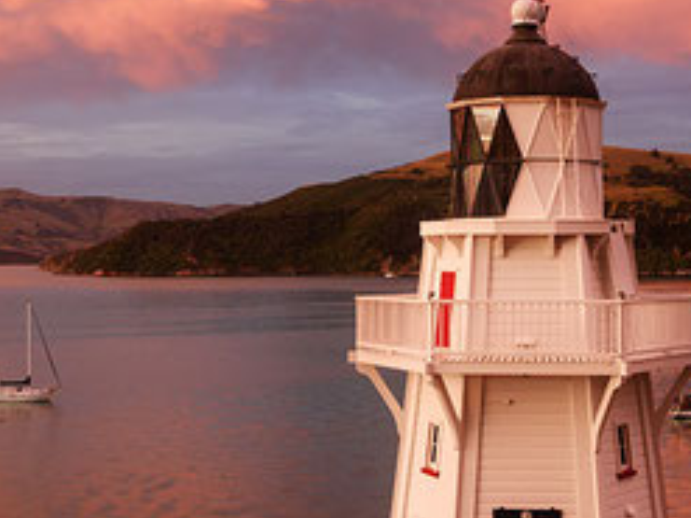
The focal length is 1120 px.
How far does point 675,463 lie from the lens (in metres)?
49.3

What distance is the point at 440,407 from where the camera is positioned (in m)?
13.7

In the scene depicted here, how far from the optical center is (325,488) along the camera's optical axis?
147 feet

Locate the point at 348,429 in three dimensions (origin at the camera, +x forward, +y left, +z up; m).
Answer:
(58.46, -0.20, -8.77)

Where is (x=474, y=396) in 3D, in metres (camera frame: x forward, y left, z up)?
(13.66, -1.57, -1.66)

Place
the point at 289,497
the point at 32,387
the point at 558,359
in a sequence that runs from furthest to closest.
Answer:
the point at 32,387, the point at 289,497, the point at 558,359

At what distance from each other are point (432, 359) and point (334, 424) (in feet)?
156

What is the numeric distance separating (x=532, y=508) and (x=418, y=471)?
5.91ft

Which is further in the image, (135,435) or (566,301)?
(135,435)

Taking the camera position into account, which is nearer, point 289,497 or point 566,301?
point 566,301

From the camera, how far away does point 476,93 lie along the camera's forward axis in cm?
1419

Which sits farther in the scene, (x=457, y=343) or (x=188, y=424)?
(x=188, y=424)

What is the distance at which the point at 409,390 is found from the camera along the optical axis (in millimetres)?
15009

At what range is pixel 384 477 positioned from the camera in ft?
156

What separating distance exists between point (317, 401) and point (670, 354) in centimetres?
5539

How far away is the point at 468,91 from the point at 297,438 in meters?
43.5

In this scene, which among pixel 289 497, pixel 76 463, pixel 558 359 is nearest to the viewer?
pixel 558 359

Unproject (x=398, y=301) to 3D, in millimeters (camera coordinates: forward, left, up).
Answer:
(14234, -684, -527)

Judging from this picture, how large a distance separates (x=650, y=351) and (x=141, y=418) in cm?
5362

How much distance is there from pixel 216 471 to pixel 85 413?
2157cm

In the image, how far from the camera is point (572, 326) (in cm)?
1325

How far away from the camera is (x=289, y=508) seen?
41.7 meters

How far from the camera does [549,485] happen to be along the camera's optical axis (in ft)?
44.3
